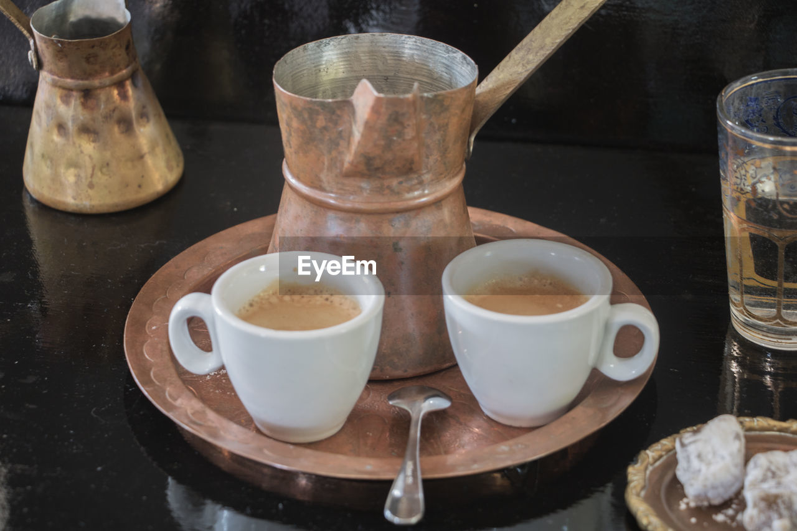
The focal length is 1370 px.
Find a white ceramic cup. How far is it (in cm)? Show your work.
Position in the image: (284, 358)
Endpoints: (175, 304), (367, 381)
Span in pixels = sqrt((367 - 175)^2 + (381 - 304)^2) = 207 px
Real span ≈ 8.2 cm
Depth = focal length * real span / span in pixels = 1370 * 8.2 / 207 = 54.3 cm
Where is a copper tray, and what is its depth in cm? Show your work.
Position in the image: (372, 411)
Endpoints: (128, 360), (618, 411)
Span in pixels = sqrt((618 - 128)^2 + (411 - 360)^2) = 493 px
Real span ≈ 20.5 cm
Depth = focal length * real span / span in pixels = 1370 * 20.5 / 493 = 57.0 cm
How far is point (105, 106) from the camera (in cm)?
72.0
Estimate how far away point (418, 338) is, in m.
0.598
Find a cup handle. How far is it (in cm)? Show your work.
Position in the image: (184, 338)
Endpoints: (187, 294), (200, 373)
Span in pixels = sqrt((200 - 187)^2 + (373 - 294)^2) = 80 px
Real span ≈ 3.3 cm
Depth = focal length * real span / span in pixels = 1370 * 3.3 / 80 = 56.5 cm
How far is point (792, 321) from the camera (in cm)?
61.8
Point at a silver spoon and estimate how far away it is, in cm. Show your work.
Position in the image: (410, 468)
Endpoints: (401, 524), (421, 385)
Span in pixels = sqrt((421 - 401)^2 + (524 - 385)^2) = 140 px
Real span ≈ 5.4 cm
Depth = focal length * real span / span in pixels = 1370 * 5.4 / 140 = 52.8 cm
